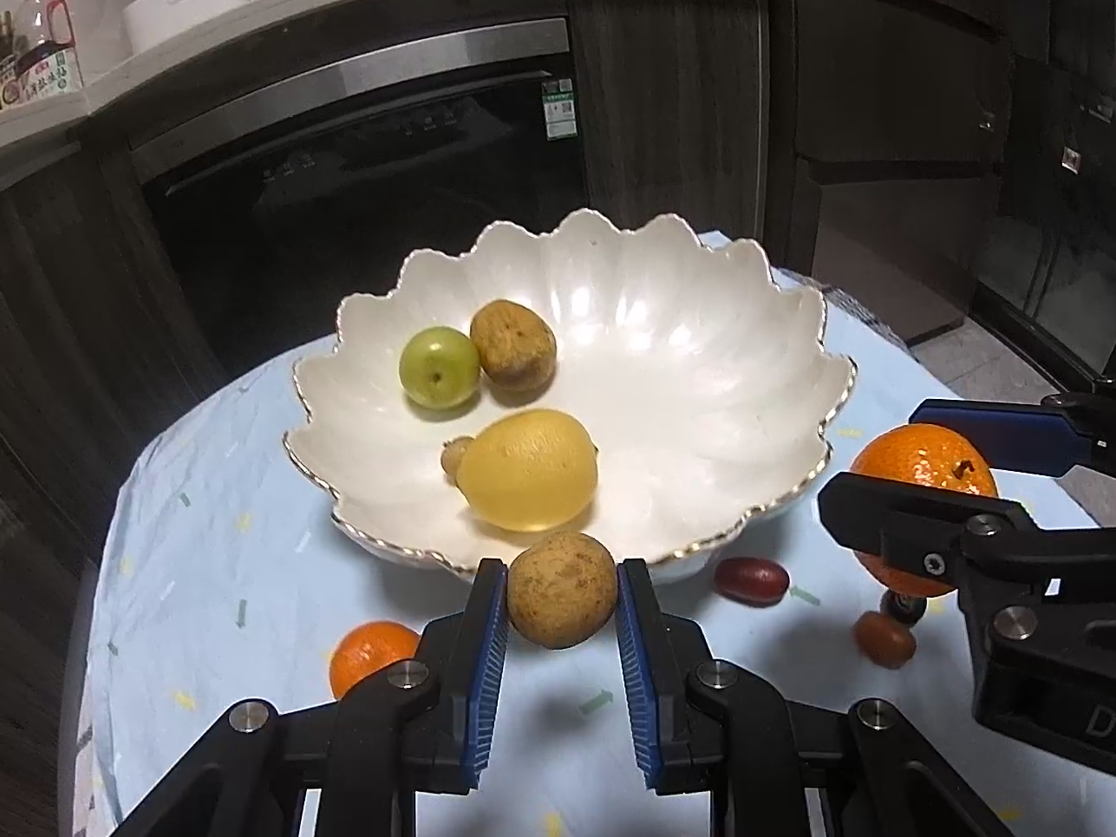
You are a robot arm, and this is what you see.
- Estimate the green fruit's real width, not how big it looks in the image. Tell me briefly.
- The green fruit measures 1.8in across.
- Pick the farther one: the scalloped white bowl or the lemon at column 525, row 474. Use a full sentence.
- Ranking the scalloped white bowl and the lemon at column 525, row 474 by depth, the farther comes out as the scalloped white bowl.
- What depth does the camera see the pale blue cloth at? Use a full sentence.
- Measured from the camera, the pale blue cloth is 9.6in away.
